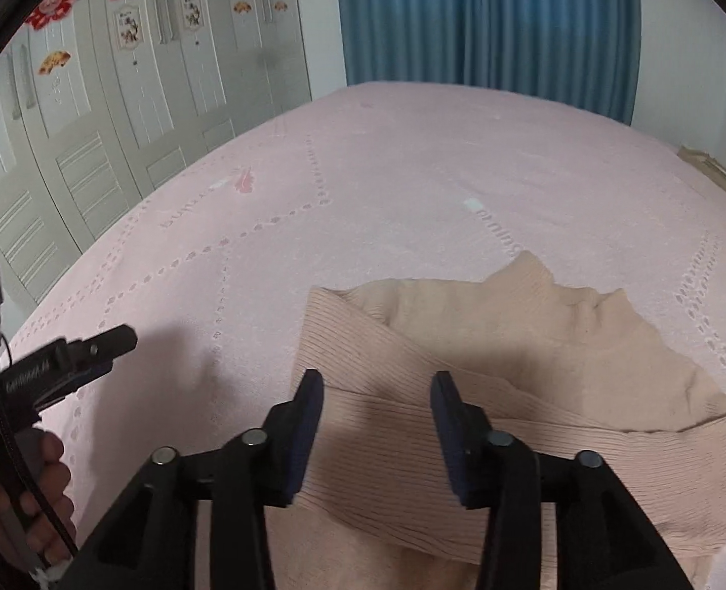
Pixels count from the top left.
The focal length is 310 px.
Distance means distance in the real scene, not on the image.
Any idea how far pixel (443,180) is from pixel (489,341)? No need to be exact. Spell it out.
Twelve inches
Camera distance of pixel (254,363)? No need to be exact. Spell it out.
Ten inches
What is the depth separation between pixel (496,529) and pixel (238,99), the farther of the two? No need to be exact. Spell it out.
Fifty-eight inches
